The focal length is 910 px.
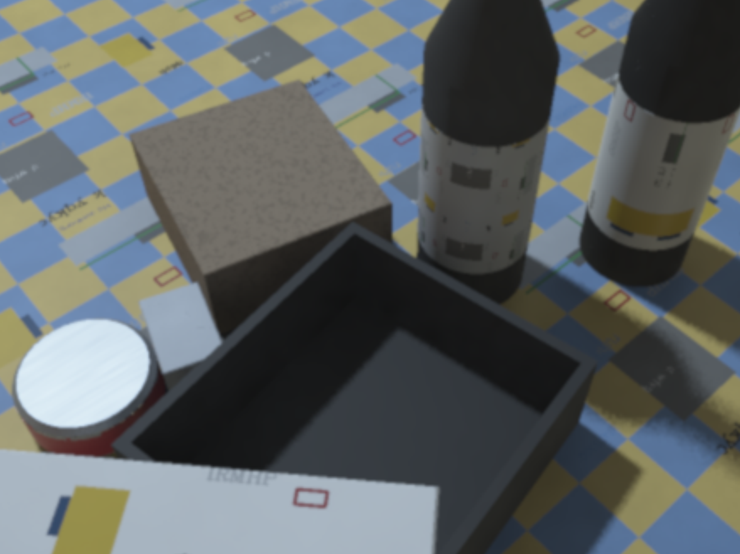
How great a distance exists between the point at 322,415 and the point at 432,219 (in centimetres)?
14.0

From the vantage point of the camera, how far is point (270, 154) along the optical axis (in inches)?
24.82

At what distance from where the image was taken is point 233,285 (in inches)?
22.90

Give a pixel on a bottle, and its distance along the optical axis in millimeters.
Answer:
[685,73], 490 millimeters

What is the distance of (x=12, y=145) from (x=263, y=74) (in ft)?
0.694

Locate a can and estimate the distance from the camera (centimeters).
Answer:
(86,386), 54.5 centimeters

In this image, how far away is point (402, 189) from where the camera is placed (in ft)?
2.282

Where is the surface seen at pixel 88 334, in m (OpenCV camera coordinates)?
(-0.174, 0.035, 0.570)

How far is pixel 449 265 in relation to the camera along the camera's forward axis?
1.934 ft

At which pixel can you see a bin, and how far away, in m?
[381, 394], 0.574 m

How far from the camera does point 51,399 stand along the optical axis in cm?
54.0

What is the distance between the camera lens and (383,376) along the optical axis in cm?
58.3

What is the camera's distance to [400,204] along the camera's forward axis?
2.248 feet

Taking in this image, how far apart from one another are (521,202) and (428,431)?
15.1 centimetres

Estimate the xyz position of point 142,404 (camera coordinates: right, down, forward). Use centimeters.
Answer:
(-13.4, 7.6, 54.3)

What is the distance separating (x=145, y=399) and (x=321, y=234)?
0.149 m

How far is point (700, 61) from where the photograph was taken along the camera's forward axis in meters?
0.485
